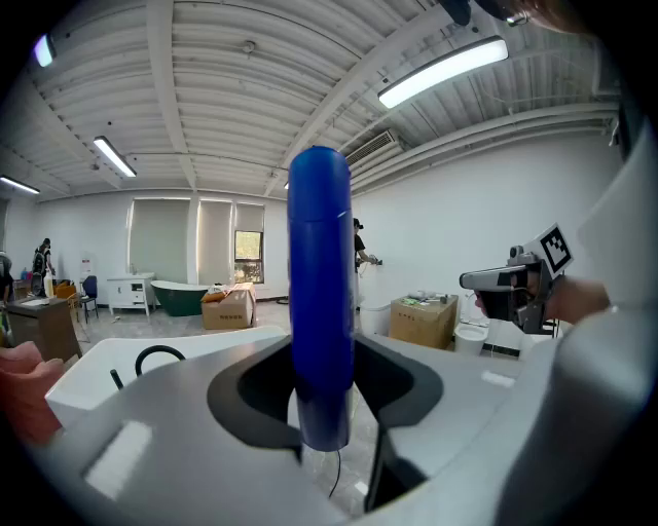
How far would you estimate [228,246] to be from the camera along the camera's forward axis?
11.264ft

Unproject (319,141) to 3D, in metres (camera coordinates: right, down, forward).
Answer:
(-0.105, -1.821, 2.015)

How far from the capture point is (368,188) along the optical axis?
9.646 ft

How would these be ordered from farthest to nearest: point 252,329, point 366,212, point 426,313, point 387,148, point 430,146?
point 366,212 > point 387,148 > point 430,146 > point 426,313 > point 252,329

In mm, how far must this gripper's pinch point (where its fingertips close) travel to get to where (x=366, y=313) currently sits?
2167

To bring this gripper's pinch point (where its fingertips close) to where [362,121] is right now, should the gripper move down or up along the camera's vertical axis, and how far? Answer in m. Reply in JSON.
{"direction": "up", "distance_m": 1.853}

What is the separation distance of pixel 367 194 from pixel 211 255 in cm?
381.7

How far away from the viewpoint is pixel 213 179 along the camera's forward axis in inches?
108.76

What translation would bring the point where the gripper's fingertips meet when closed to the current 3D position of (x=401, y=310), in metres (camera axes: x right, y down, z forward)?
(0.815, 0.498, 1.443)

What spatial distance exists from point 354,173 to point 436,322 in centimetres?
259.5

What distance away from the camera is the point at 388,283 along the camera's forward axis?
106.43 inches

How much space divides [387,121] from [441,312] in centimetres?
238.7

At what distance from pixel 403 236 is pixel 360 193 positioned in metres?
1.36

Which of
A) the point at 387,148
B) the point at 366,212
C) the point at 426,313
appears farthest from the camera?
the point at 366,212

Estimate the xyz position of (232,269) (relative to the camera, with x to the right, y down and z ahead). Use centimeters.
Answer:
(-230.9, 22.7, 349.8)

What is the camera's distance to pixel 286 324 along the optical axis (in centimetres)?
255.6

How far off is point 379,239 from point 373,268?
576 millimetres

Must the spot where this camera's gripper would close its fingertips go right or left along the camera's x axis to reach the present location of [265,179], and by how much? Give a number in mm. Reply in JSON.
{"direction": "left", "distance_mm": 1373}

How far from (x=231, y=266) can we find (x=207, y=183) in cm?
204.9

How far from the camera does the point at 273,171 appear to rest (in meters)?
2.47

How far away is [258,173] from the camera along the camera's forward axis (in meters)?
2.84

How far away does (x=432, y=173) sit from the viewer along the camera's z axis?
192.9cm

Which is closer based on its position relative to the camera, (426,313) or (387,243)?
(426,313)

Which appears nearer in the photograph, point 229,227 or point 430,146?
point 430,146

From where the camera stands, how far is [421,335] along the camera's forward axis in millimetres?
1344

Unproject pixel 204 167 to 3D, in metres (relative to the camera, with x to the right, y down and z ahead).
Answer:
(-2.379, -1.811, 2.284)

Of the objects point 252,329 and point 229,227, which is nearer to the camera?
point 252,329
